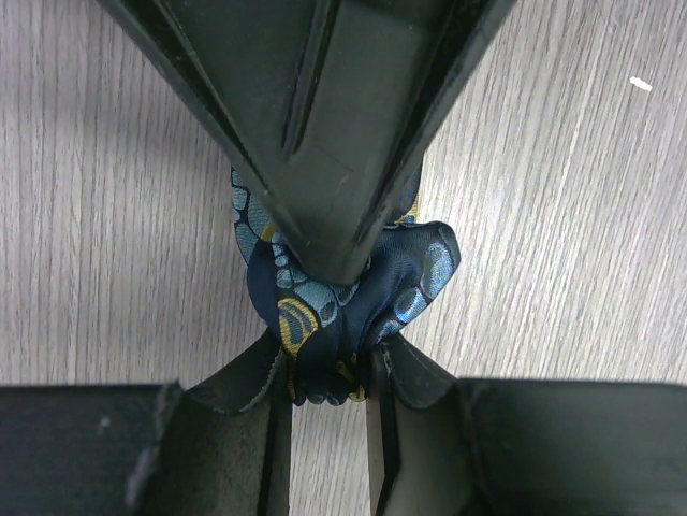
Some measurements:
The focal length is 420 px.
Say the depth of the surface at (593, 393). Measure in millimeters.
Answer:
34 millimeters
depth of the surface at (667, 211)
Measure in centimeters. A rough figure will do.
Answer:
16 centimeters
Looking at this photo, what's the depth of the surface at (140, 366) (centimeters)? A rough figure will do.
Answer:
16 centimeters
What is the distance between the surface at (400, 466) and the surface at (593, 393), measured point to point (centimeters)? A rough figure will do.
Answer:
4 centimeters
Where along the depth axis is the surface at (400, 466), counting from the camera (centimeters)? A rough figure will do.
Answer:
7 centimeters
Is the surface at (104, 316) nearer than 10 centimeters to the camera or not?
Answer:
no
